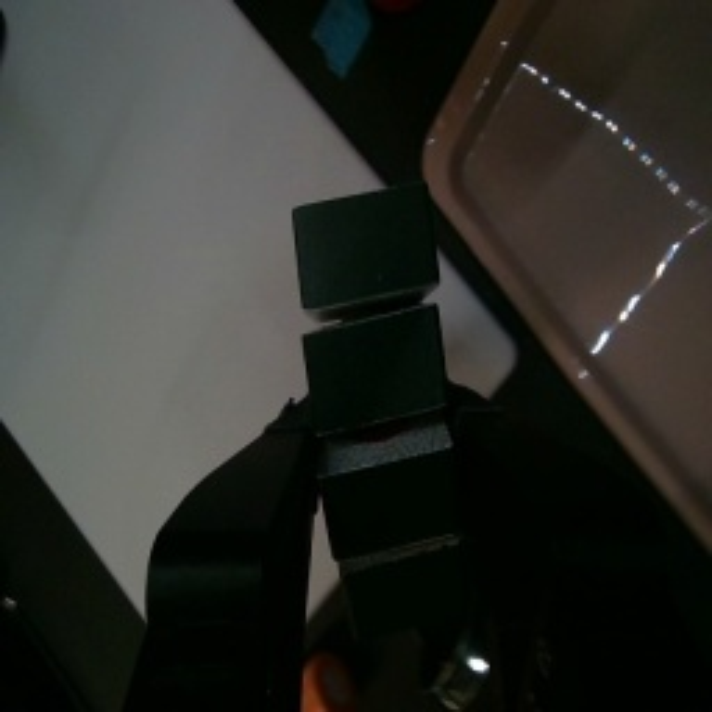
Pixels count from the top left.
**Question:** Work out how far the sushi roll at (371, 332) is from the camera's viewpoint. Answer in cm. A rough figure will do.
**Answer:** 10 cm

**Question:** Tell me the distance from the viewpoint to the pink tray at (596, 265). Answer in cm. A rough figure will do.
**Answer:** 20 cm

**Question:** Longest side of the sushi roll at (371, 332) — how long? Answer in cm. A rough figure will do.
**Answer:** 3 cm

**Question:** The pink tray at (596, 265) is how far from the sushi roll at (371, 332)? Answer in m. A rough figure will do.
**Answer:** 0.15 m

